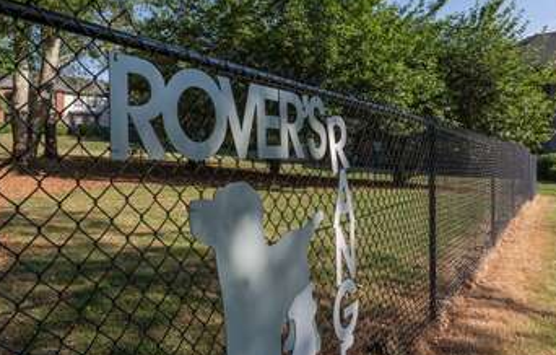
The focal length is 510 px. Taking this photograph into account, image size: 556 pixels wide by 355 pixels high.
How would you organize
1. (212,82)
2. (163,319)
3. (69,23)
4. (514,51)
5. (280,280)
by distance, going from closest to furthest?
(69,23) → (212,82) → (280,280) → (163,319) → (514,51)

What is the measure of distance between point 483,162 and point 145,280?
14.3 feet

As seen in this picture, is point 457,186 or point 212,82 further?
point 457,186

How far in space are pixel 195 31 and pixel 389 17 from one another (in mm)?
5062

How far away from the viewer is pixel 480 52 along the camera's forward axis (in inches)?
585

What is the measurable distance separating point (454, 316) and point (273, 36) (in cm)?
900

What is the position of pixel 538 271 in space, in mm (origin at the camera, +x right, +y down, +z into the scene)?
(2921, 1032, 5976)

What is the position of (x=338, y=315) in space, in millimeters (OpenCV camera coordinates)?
(298, 678, 2614)

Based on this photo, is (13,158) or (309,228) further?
(309,228)

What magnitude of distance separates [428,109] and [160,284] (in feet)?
36.1

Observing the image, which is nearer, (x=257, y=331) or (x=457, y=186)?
(x=257, y=331)

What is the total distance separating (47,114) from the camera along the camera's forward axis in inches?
56.6

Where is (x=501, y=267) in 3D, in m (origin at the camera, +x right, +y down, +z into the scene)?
(2.55, 1.02, 6.08)

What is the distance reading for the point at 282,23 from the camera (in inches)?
487

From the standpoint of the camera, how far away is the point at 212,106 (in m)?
1.71

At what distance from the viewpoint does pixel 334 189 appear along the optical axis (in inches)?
109

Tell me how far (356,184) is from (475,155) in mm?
2738

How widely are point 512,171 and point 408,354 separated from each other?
22.0 feet

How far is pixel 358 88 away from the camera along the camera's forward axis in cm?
1219

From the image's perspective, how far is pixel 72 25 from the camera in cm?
125

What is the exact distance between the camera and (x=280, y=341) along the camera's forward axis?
79.4 inches

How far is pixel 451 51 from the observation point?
15.1m

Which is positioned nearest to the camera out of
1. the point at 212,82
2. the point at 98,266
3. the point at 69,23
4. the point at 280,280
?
the point at 69,23
